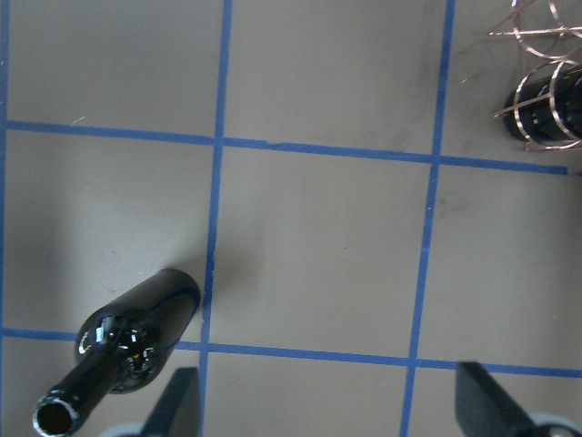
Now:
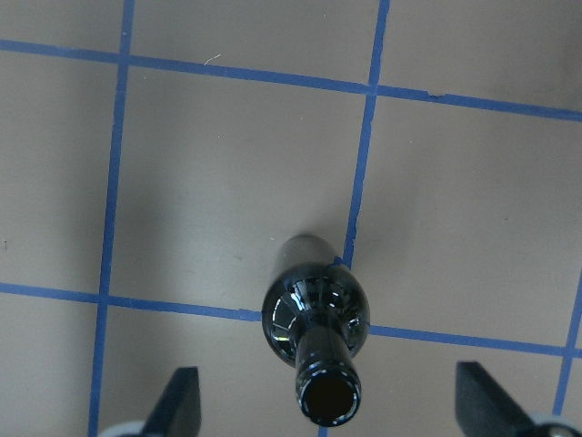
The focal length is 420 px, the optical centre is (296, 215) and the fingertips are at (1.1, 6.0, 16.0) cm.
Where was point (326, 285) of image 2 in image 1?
[129, 323]
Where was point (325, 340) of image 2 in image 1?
[85, 372]
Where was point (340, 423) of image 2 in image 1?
out of view
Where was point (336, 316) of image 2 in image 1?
[122, 349]
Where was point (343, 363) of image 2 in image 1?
[72, 394]
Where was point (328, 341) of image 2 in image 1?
[87, 374]
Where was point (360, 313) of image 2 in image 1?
[155, 344]
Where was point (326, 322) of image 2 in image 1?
[113, 353]
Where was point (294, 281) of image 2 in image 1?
[105, 316]
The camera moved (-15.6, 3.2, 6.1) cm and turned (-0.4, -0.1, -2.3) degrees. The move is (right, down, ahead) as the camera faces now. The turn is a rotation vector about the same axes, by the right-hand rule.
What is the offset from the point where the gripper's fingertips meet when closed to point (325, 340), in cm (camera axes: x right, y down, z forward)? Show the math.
Match in image 1: (85, 372)
Lens distortion: small
Without the rotation = (85, 372) rotated by (0.4, 0.1, 2.3) degrees = (80, 360)
Disparity in x = 80 - 325 = -245 px
Pixels from centre = 80 - 296 = -216 px
Depth = (focal length * move right - pixels from centre * move ahead) / disparity = (420 * (-15.6) - (-216) * 6.1) / (-245) = (-6552 - (-1317.6)) / (-245) = -5234.4 / (-245) = 21.4 cm
Right of the camera = (x - centre x) * depth / focal length = (325 - 296) * 21.4 / 420 = 1.5 cm
Down from the camera = (y - centre y) * depth / focal length = (340 - 215) * 21.4 / 420 = 6.4 cm
Offset = (right, down, depth) - fingertips = (1.5, 6.4, 21.4) - (1.1, 6.0, 16.0) = (0.4, 0.4, 5.4) cm
Between the fingers? no
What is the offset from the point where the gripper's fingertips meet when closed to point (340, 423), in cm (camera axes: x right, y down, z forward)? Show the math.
Match in image 1: out of view, so can't triangulate
Estimated depth ~ 17.7 cm
Right of the camera = (x - centre x) * depth / focal length = (340 - 296) * 17.7 / 420 = 1.9 cm
Down from the camera = (y - centre y) * depth / focal length = (423 - 215) * 17.7 / 420 = 8.8 cm
Offset = (right, down, depth) - fingertips = (1.9, 8.8, 17.7) - (1.1, 6.0, 16.0) = (0.8, 2.8, 1.7) cm
Between the fingers? no
